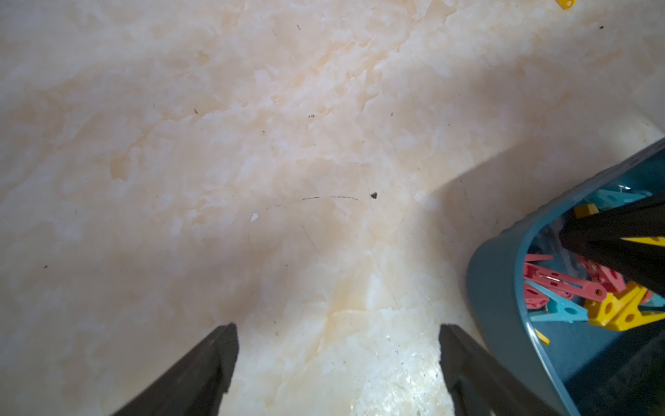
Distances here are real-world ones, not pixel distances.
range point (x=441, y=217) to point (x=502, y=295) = 2.9 in.
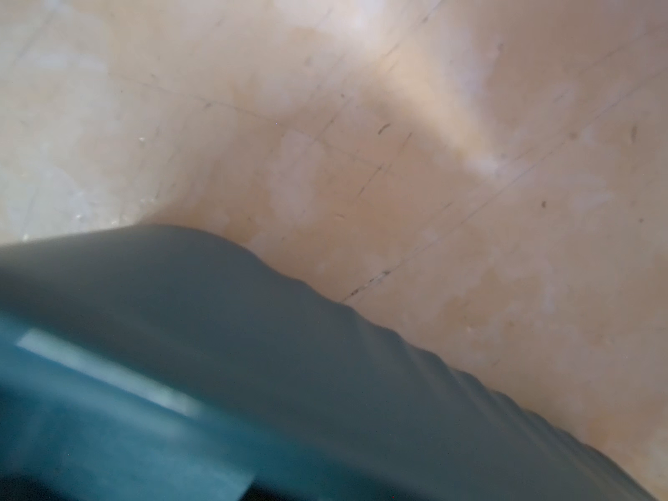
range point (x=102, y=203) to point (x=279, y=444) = 3.2 in.
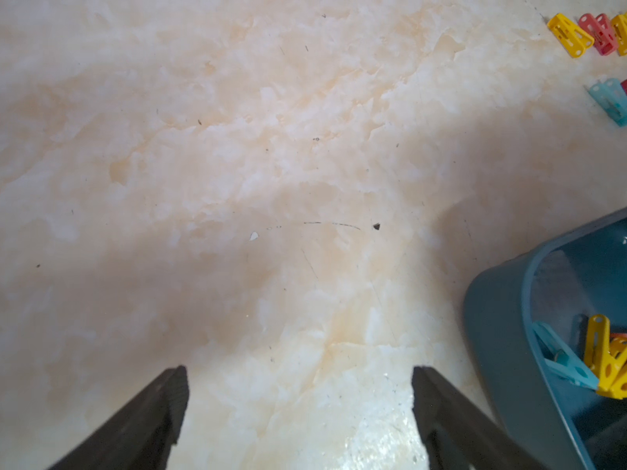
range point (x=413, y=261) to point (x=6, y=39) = 14.5 in.
